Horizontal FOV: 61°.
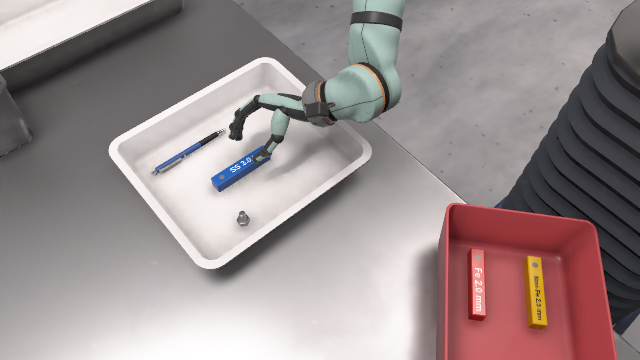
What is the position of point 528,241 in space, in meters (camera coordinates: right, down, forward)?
(0.299, 0.088, 0.774)

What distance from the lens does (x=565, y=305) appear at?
746 millimetres

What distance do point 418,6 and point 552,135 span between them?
144.0 centimetres

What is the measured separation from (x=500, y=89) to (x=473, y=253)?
52.65 inches

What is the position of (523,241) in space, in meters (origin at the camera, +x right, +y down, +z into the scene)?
(0.292, 0.088, 0.775)

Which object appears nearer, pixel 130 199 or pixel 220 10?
pixel 130 199

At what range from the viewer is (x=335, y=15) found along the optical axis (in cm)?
214.0

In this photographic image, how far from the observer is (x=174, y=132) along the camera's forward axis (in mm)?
872

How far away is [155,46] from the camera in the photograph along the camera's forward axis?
100.1cm

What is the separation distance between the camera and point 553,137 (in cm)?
88.7

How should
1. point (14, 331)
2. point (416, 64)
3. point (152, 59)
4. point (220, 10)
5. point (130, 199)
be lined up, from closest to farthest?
point (14, 331) < point (130, 199) < point (152, 59) < point (220, 10) < point (416, 64)

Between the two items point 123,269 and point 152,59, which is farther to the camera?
point 152,59

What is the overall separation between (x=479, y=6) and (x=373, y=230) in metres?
1.698

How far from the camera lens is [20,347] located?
2.279ft

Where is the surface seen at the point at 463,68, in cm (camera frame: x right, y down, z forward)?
(53.3, -41.4, 200.4)

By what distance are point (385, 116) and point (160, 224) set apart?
119.6cm

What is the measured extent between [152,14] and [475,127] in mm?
1205

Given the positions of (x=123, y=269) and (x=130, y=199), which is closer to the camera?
(x=123, y=269)

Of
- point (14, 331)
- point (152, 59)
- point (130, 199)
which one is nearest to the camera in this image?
point (14, 331)

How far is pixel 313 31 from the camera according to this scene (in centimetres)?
208.5

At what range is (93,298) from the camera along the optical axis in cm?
73.4

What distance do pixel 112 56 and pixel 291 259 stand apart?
521mm

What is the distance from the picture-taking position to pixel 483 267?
0.752 metres
